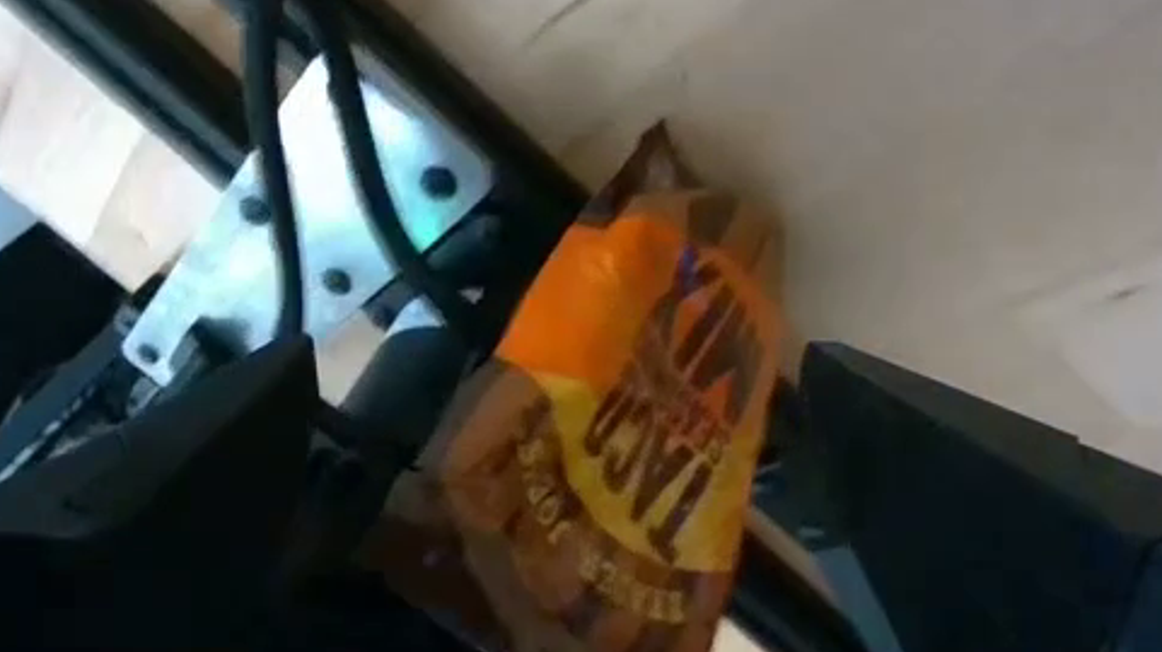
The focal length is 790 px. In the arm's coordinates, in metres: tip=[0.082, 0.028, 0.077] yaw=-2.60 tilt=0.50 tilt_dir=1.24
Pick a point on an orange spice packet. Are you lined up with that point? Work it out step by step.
Orange spice packet: pixel (619, 411)
Going straight down, the gripper lands at: (672, 87)
Gap right in the picture: about 0.009 m (as if seen from straight overhead; perspective puts the point's pixel left of the landing spot)
Gap up in the picture: about -0.028 m
Picture right, in the arm's axes = (cos(yaw), sin(yaw)) = (cos(-2.60), sin(-2.60)) = (-0.857, -0.516)
Picture up, in the arm's axes = (-sin(yaw), cos(yaw)) = (0.516, -0.857)
Move = gap right * picture right + gap up * picture up = 0.009 * (-0.857, -0.516) + (-0.028) * (0.516, -0.857) = (-0.022, 0.019) m
New position = tip + move = (0.082, 0.028) + (-0.022, 0.019) = (0.060, 0.047) m
Distance to move = sqrt((-0.022)^2 + 0.019^2) = 0.029 m
Lined up (within 0.02 m)? 0.029 >= 0.02, so no
